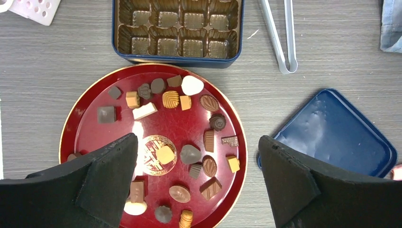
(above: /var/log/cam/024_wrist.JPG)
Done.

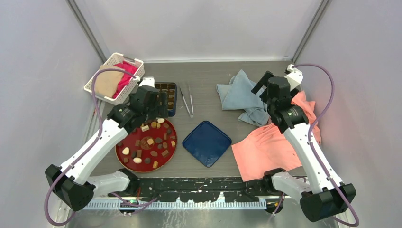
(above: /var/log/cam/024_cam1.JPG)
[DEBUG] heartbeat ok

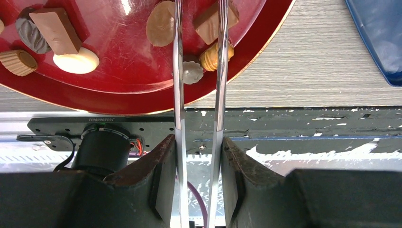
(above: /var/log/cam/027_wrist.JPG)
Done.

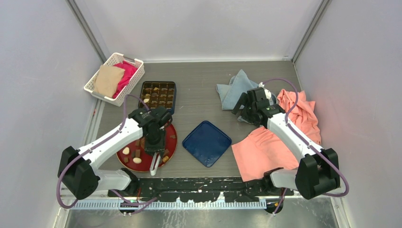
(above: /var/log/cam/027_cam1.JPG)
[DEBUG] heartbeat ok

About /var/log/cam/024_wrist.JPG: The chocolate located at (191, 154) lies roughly 186 mm from the fingertips.
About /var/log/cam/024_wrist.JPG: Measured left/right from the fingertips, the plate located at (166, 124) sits 56 mm left.
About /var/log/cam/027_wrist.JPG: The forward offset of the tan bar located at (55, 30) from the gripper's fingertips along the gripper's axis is 73 mm.
